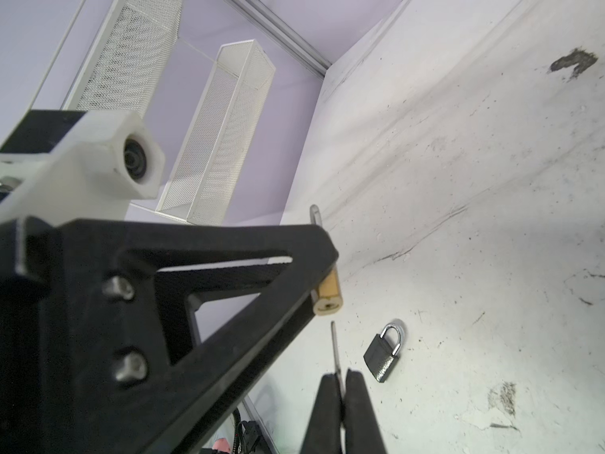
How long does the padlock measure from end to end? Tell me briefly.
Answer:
The estimate for the length of the padlock is 2.0 in.
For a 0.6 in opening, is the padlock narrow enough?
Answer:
no
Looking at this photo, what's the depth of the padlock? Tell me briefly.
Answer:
Relative to the camera, the padlock sits at a depth of 10.4 in.
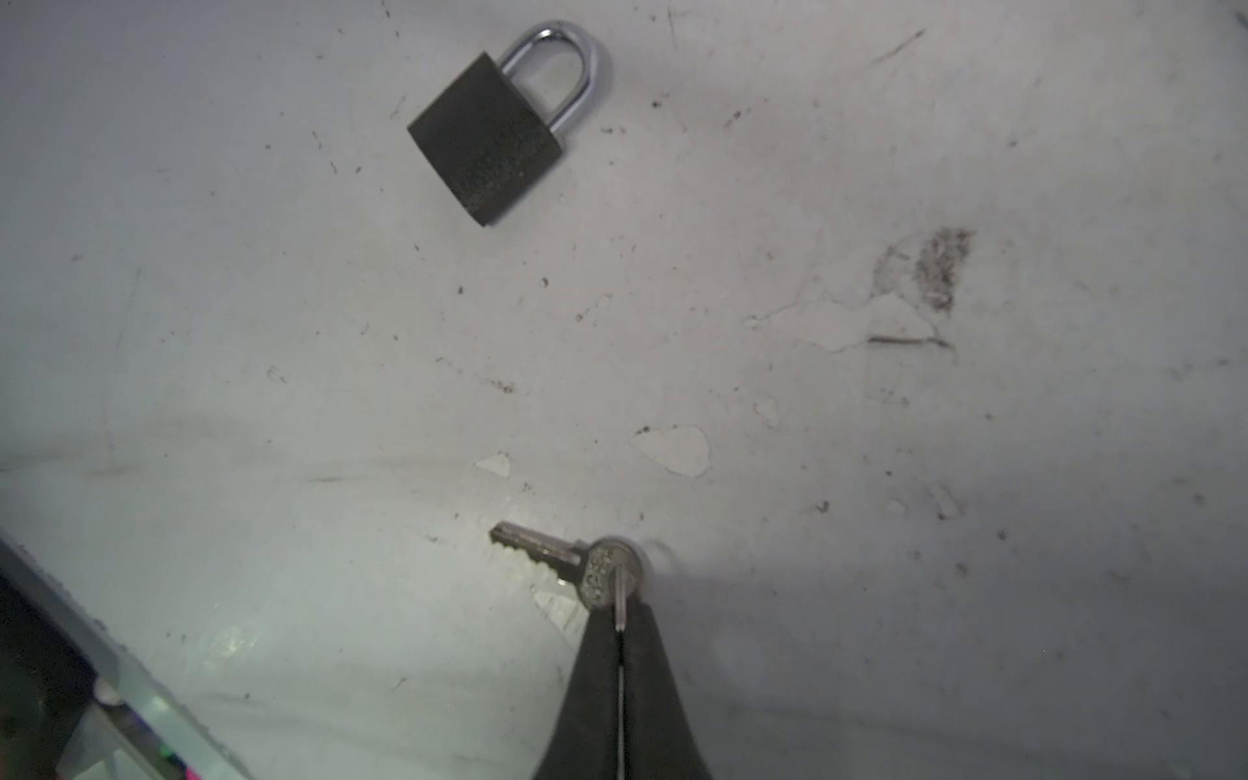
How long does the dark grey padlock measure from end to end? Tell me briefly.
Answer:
The estimate for the length of the dark grey padlock is 2.1 in.
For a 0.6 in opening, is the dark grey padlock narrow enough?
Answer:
no
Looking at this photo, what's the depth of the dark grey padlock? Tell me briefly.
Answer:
Relative to the camera, the dark grey padlock sits at a depth of 4.3 in.
